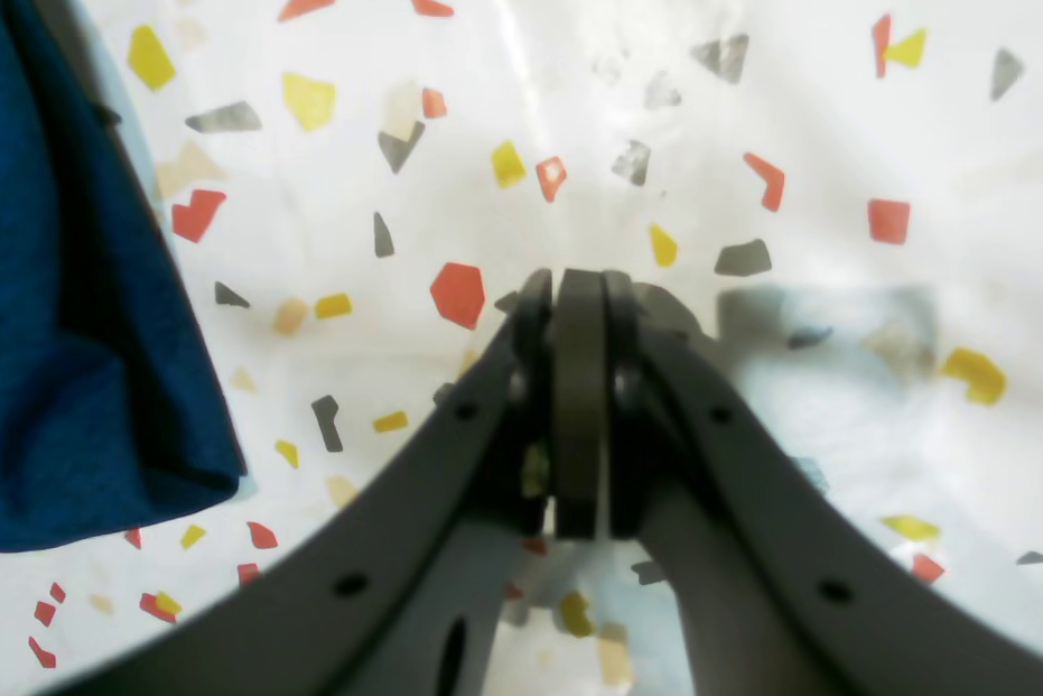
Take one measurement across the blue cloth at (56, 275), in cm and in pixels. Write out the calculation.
Physical size ≈ 12.7 cm
Opposite edges: (56, 48), (56, 545)
Size in pixels = 545 - 48 = 497 px
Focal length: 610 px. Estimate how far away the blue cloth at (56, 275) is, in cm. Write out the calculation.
Distance = focal length * physical size / size in pixels = 610 * 12.7 / 497 = 15.6 cm
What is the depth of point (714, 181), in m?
0.118
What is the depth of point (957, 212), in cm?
11.1
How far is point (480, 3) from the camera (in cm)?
11.6
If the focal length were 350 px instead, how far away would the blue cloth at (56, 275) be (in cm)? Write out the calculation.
Distance = focal length * physical size / size in pixels = 350 * 12.7 / 497 = 8.9 cm
